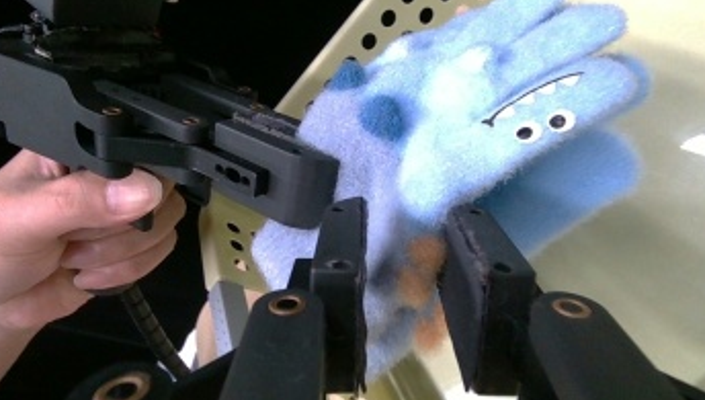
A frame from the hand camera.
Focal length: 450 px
What's the camera depth reading for the spot at pixel (226,152)? (in mm)
Answer:
139 millimeters
what is distance of the spot at pixel (468,93) to the camera
(in mm)
Answer:
125 millimeters
How far does the spot at pixel (410,66) lie from the point of view of this shot? (in mm)
Answer:
137 millimeters
Which is the more distant of the spot at pixel (388,27) and the spot at pixel (132,21)?
Answer:
the spot at pixel (388,27)
Looking at this photo, what's the depth of the spot at pixel (402,398)? (in mm)
Answer:
209 millimeters
